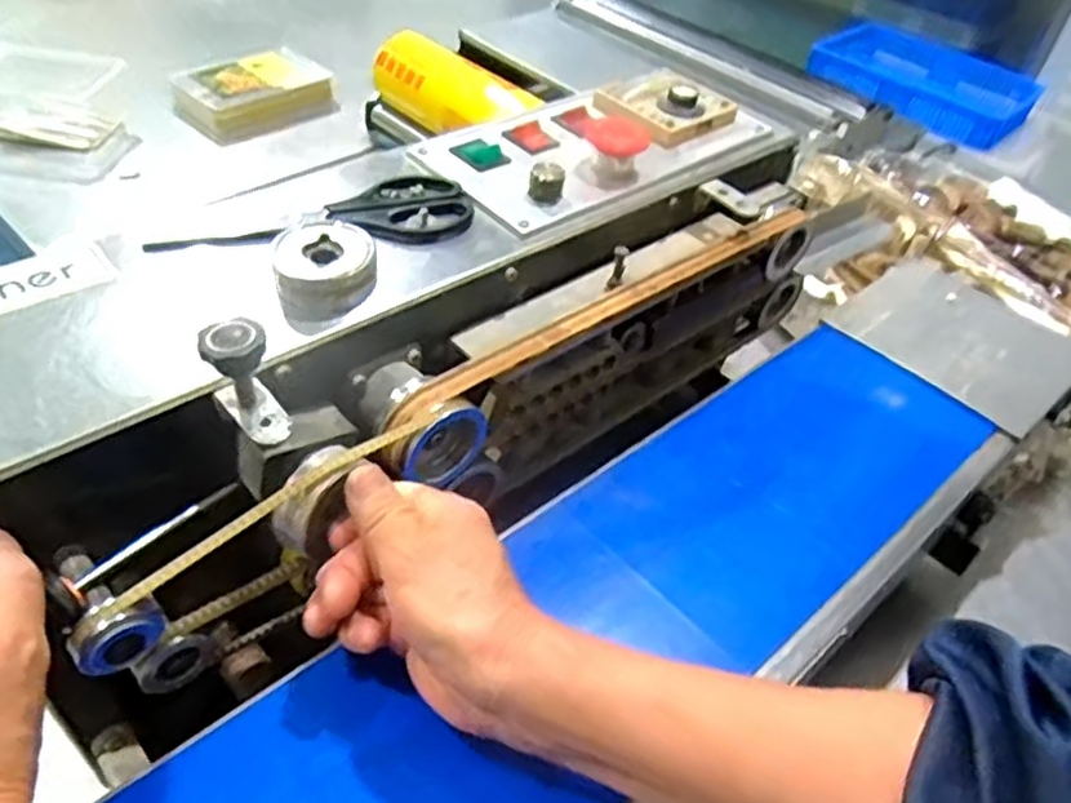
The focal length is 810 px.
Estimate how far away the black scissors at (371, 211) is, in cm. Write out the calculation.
Opposite edges: (149, 242), (457, 234)
True size across the line of sight: about 16.6 cm
Size in pixels = sqrt((457 - 149)^2 + (242 - 234)^2) = 308 px
Depth = focal length * true size / size in pixels = 810 * 16.6 / 308 = 43.7 cm
